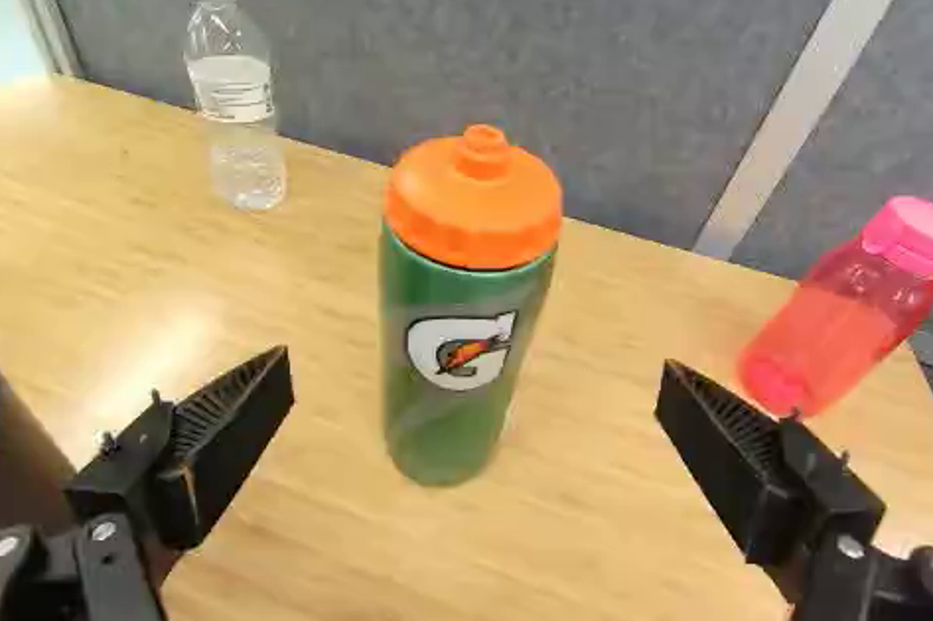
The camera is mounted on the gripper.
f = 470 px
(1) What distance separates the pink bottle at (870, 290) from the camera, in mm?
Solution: 286
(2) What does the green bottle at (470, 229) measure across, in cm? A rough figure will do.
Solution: 6
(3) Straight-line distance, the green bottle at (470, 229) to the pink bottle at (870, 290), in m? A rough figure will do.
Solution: 0.28
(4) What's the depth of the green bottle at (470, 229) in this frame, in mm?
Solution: 162
